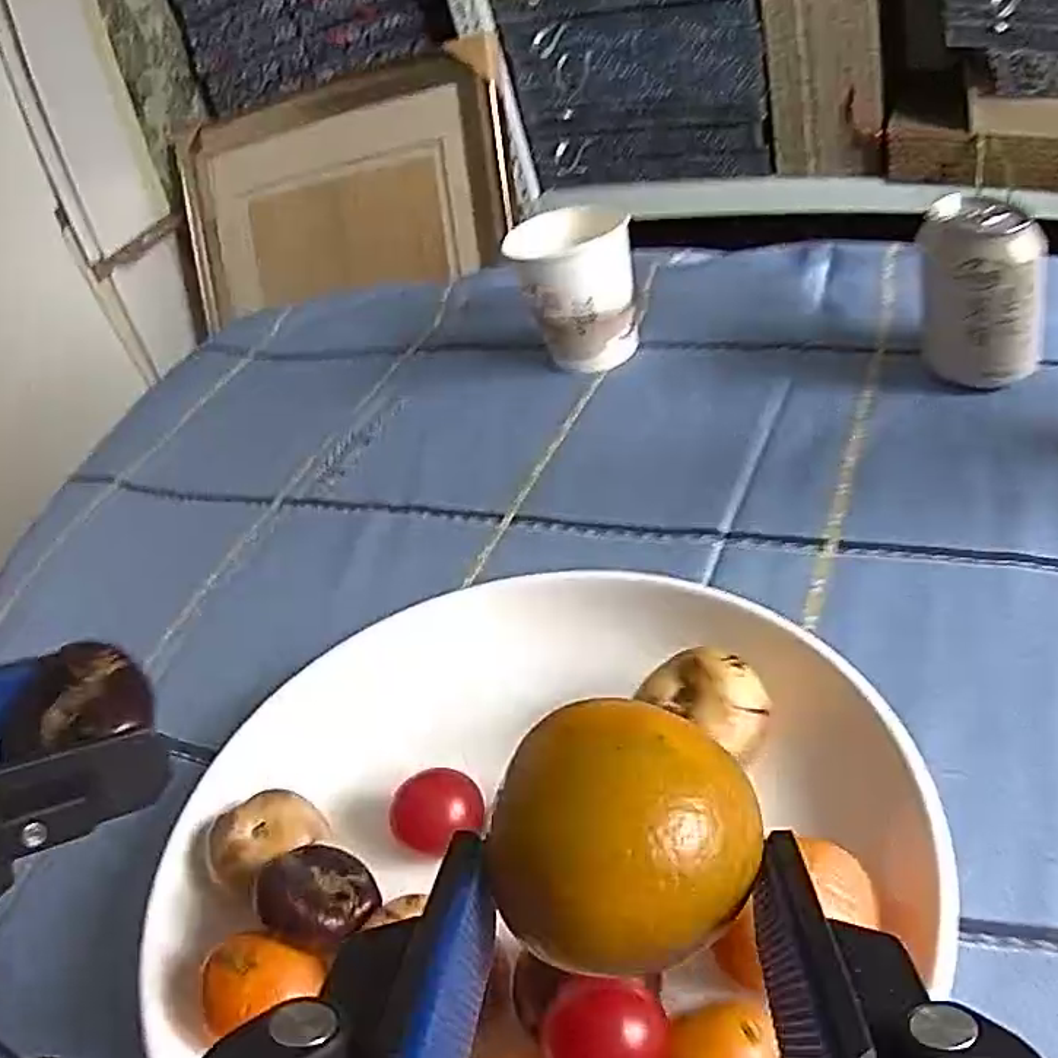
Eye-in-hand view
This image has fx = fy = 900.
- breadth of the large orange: 1.4 in
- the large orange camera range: 4.1 in
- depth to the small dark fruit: 9.8 in
